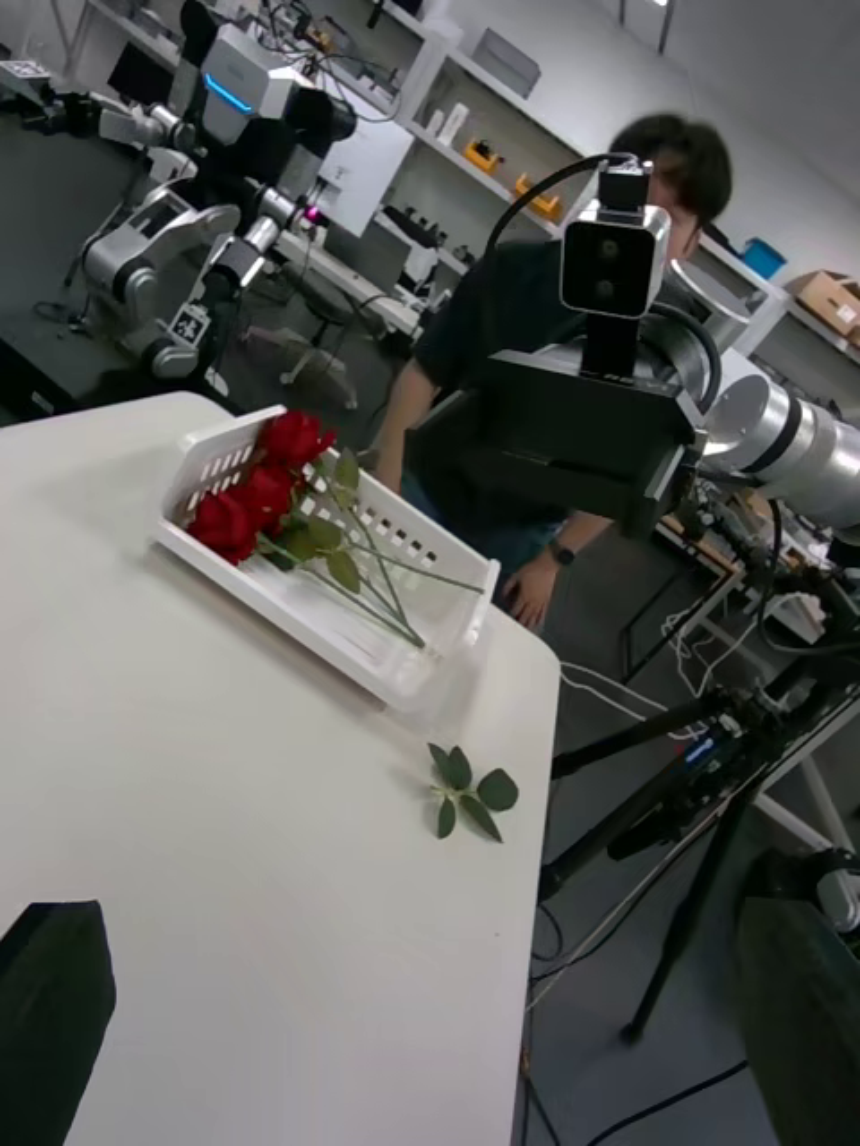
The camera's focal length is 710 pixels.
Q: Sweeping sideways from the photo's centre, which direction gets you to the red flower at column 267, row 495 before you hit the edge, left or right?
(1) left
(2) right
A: (1)
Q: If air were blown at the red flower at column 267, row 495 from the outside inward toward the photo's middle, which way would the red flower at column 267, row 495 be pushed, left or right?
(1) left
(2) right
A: (2)
